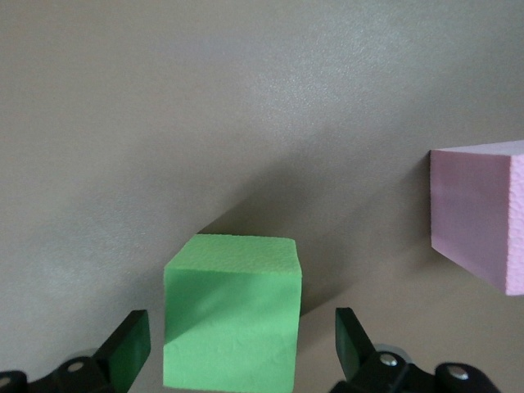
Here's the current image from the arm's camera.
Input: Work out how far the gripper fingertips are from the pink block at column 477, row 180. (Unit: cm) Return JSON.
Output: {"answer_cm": 13.0}
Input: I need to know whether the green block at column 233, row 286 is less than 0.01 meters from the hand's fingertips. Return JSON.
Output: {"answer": false}
